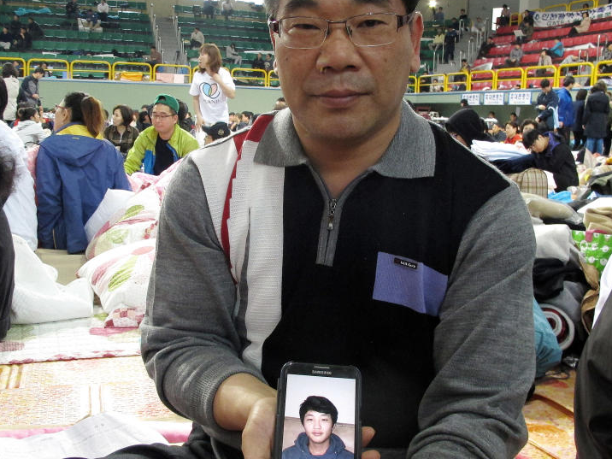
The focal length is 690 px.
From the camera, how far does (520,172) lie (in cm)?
453

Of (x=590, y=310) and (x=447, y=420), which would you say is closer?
(x=447, y=420)

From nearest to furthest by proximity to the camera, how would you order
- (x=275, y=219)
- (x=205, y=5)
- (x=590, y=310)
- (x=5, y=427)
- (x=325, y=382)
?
1. (x=325, y=382)
2. (x=275, y=219)
3. (x=5, y=427)
4. (x=590, y=310)
5. (x=205, y=5)

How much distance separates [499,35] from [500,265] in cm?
2016

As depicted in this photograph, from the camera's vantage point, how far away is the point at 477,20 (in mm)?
21599

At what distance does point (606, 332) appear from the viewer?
4.31ft

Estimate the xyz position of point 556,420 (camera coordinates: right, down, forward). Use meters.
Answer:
(0.79, 0.60, 2.20)

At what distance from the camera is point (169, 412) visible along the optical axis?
7.09 ft

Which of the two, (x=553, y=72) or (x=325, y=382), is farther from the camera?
(x=553, y=72)

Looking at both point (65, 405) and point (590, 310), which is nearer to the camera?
point (65, 405)

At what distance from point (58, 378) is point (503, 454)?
1756 mm

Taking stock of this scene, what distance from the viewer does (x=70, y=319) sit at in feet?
9.65

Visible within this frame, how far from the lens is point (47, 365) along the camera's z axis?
8.00 feet

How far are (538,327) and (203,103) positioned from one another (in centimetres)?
534

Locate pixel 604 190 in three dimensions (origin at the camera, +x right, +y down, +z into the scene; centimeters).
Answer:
(178, -23, 412)

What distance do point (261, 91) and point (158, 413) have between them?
1313 centimetres

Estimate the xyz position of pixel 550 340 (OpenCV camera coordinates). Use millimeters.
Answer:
(846, 383, 2403)

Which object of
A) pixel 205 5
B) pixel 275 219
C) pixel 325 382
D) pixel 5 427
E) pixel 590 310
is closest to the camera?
pixel 325 382

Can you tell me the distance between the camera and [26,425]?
198 cm

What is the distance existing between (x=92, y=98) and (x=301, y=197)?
3603mm

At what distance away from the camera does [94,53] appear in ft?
56.6

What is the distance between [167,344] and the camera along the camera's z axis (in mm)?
1130

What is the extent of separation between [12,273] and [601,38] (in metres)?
16.3
